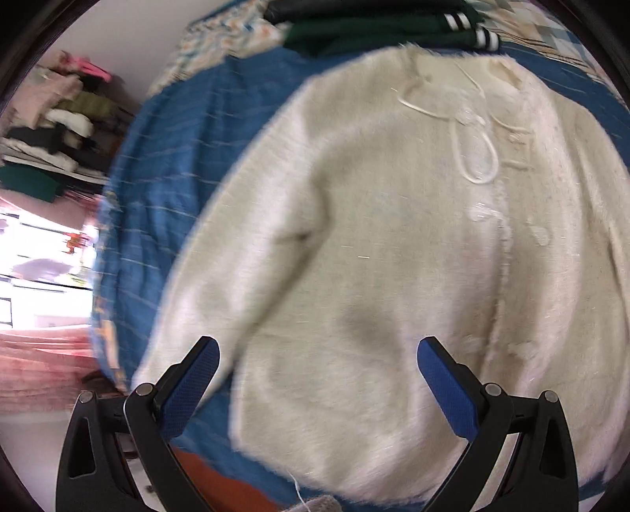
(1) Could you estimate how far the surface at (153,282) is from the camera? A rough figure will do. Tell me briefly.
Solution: I'd estimate 356 mm.
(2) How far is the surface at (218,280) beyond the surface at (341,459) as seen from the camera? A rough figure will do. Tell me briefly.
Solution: Just about 88 mm.
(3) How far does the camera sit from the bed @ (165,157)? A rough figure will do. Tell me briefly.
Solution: Approximately 402 mm.
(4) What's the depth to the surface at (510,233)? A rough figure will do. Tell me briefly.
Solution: Roughly 164 mm from the viewpoint.
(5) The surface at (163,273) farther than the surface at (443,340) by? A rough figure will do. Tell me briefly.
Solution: Estimated 169 mm.
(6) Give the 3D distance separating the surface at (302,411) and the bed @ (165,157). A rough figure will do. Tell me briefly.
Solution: Close to 518 mm.
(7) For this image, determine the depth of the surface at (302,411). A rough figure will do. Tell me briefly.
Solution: The surface at (302,411) sits about 202 mm away.
